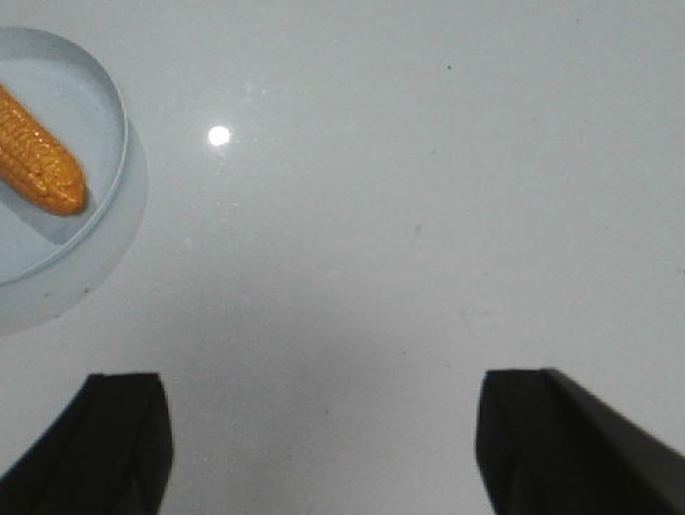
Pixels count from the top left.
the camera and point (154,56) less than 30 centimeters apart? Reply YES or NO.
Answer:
NO
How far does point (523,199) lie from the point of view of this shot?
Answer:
39.8 centimeters or so.
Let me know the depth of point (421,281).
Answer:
It's about 38.0 centimeters away.
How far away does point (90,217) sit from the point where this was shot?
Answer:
Looks like 39.4 centimeters.
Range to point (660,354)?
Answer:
Roughly 36.6 centimeters.
